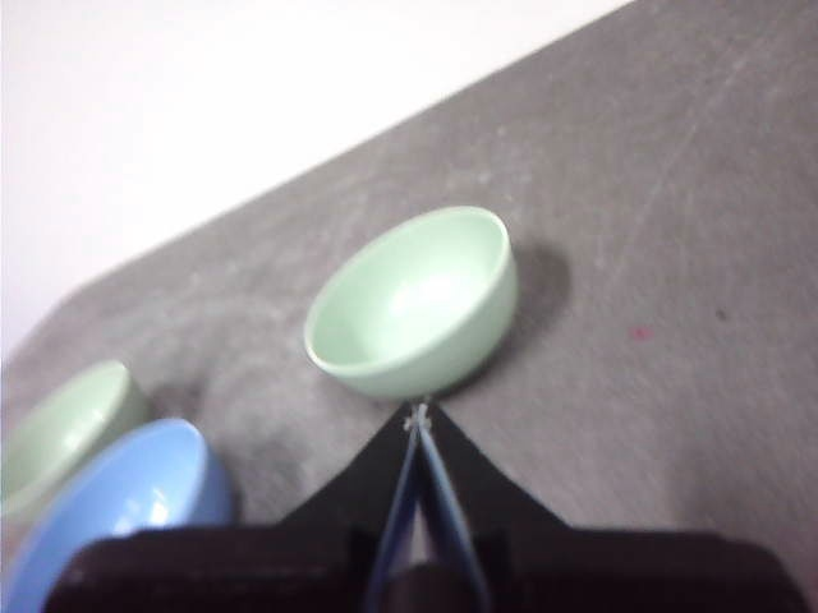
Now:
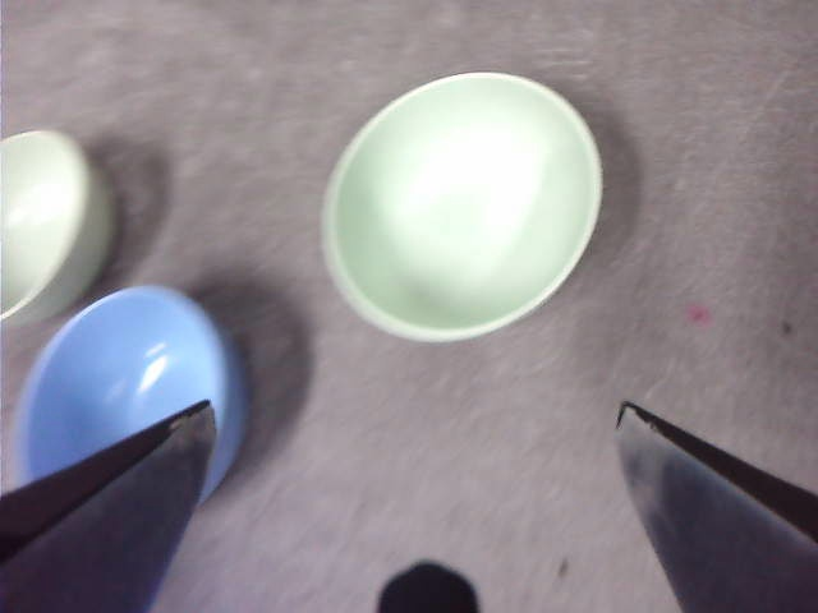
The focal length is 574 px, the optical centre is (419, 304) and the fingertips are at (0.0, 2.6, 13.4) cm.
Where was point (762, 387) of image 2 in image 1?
[715, 361]
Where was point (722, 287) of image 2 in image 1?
[654, 309]
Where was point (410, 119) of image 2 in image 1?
[378, 269]
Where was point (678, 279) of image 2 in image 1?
[615, 317]
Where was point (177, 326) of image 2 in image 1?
[176, 456]
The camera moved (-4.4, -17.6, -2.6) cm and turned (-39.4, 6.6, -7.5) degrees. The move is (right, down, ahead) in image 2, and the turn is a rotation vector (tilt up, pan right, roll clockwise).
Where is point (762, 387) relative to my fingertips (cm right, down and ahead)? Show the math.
In image 1: (715, 361)
Lens distortion: small
With the camera's turn undone = (715, 361) rotated by (39.4, -6.6, 7.5) degrees = (691, -26)
Parallax in y = -26 − 387 = -413 px
Pixels from centre = -26 − 304 = -330 px
Depth = (focal length × move down − pixels from centre × move ahead) ÷ parallax = (574 × (-17.6) − (-330) × (-2.6)) ÷ (-413) = (-10102.4 − 858) ÷ (-413) = -10960.4 ÷ (-413) = 26.5 cm
Right of the camera = (x − centre x) × depth ÷ focal length = (762 − 419) × 26.5 ÷ 574 = 15.8 cm
Down from the camera = (y − centre y) × depth ÷ focal length = (387 − 304) × 26.5 ÷ 574 = 3.8 cm
Offset = (right, down, depth) − fingertips = (15.8, 3.8, 26.5) − (0.0, 2.6, 13.4) = (15.8, 1.2, 13.1) cm
Between the fingers? no
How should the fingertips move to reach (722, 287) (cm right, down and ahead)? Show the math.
In image 1: (654, 309)
Lens distortion: small
With the camera's turn undone = (654, 309) rotated by (39.4, -6.6, 7.5) degrees = (653, -108)
Parallax in y = -108 − 287 = -395 px
Pixels from centre = -108 − 304 = -412 px
Depth = (focal length × move down − pixels from centre × move ahead) ÷ parallax = (574 × (-17.6) − (-412) × (-2.6)) ÷ (-395) = (-10102.4 − 1071.2) ÷ (-395) = -11173.6 ÷ (-395) = 28.3 cm
Right of the camera = (x − centre x) × depth ÷ focal length = (722 − 419) × 28.3 ÷ 574 = 14.9 cm
Down from the camera = (y − centre y) × depth ÷ focal length = (287 − 304) × 28.3 ÷ 574 = -0.8 cm
Offset = (right, down, depth) − fingertips = (14.9, -0.8, 28.3) − (0.0, 2.6, 13.4) = (14.9, -3.4, 14.9) cm
Between the fingers? no
